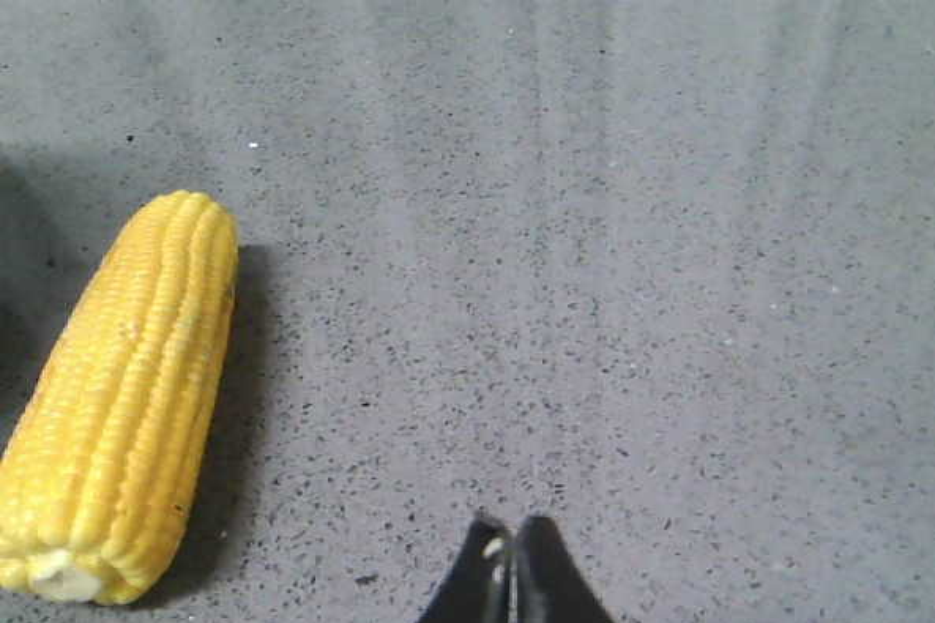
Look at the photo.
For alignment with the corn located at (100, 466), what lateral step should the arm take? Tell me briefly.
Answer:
Should be 107 mm left.
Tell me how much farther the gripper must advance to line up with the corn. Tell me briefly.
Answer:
The corn is 85 mm ahead.
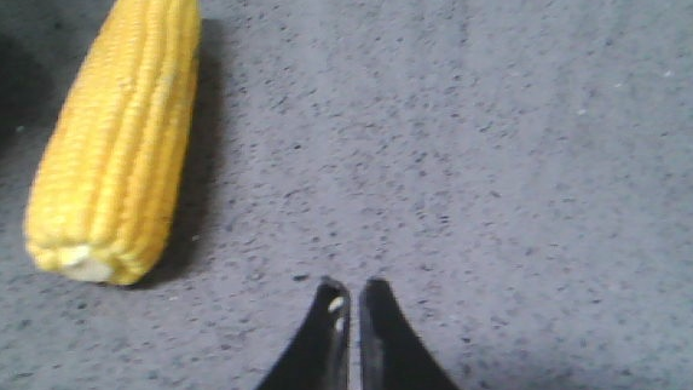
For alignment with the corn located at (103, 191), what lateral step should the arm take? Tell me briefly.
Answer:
Should be 87 mm left.
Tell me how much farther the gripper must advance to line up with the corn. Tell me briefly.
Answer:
The corn is 96 mm ahead.
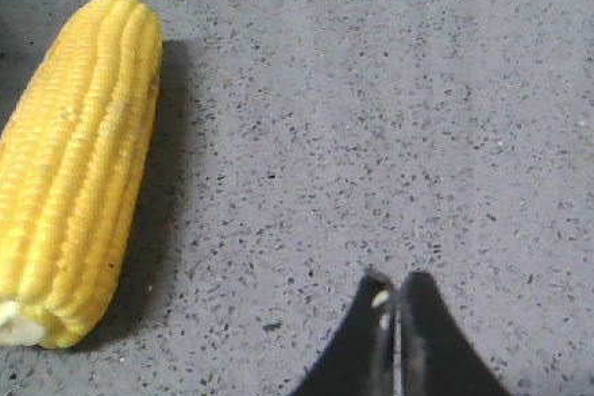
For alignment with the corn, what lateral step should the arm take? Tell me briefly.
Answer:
Should be 108 mm left.
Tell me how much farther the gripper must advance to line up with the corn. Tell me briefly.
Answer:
The corn is 88 mm ahead.
